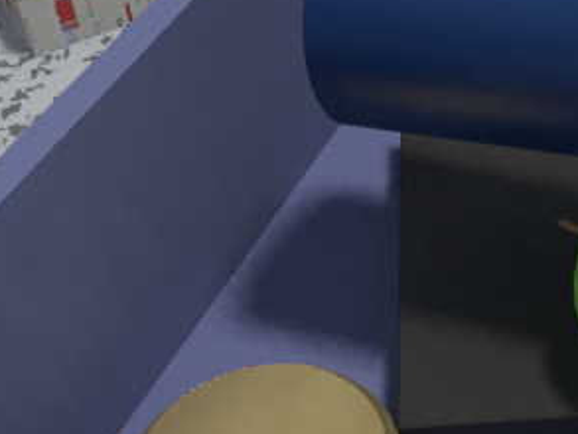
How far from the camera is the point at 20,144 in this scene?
1.410 ft

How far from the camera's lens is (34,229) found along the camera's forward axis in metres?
0.427

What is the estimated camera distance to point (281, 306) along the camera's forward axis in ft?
1.733

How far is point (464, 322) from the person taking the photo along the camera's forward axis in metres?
0.472
